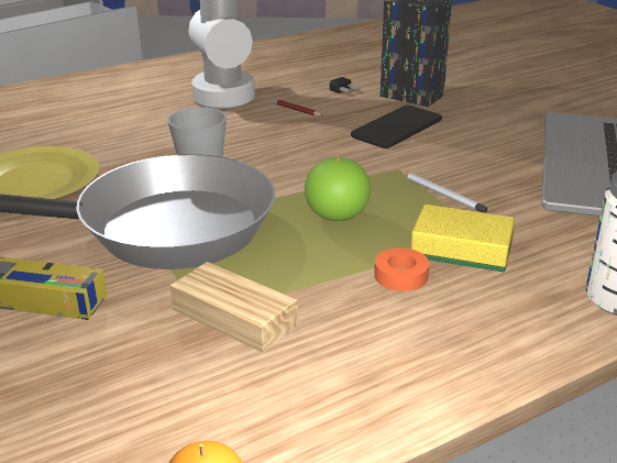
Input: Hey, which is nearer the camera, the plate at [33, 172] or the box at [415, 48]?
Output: plate
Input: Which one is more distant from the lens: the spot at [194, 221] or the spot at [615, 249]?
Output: spot at [194, 221]
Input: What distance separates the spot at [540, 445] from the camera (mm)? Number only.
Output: 1554
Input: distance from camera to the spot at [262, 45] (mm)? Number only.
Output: 1652
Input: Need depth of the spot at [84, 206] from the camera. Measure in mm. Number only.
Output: 991
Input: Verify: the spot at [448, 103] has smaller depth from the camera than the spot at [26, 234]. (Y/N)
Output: N
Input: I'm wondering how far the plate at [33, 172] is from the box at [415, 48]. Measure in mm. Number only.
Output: 627
